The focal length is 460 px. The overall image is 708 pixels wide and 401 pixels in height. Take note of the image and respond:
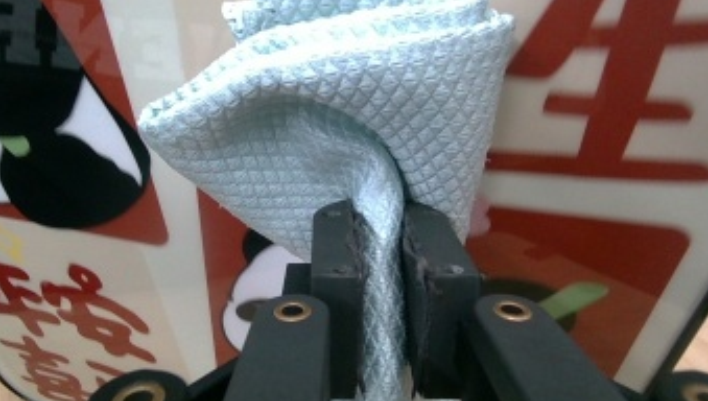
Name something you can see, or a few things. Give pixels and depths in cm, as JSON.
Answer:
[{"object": "cloth", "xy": [345, 99], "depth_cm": 8.0}]

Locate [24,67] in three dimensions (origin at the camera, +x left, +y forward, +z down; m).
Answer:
(0.091, 0.122, -0.037)

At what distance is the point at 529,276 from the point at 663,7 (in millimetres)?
73

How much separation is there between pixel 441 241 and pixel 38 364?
0.786 ft

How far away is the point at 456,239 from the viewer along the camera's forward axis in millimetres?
84

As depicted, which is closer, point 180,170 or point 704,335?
point 180,170

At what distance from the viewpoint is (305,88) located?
79 millimetres

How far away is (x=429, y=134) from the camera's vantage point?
0.09 m

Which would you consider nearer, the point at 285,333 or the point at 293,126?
the point at 285,333

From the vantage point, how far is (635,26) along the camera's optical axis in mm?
91

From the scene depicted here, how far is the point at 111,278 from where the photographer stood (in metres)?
0.17

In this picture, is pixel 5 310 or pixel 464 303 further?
pixel 5 310

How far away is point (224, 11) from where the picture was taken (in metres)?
0.08

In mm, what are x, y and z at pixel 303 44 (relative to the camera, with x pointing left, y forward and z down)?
(9, 79, -27)

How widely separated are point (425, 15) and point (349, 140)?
26mm

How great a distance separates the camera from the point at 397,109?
8.2 cm

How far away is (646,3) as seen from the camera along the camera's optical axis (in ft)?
0.29

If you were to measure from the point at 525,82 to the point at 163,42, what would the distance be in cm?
8.3
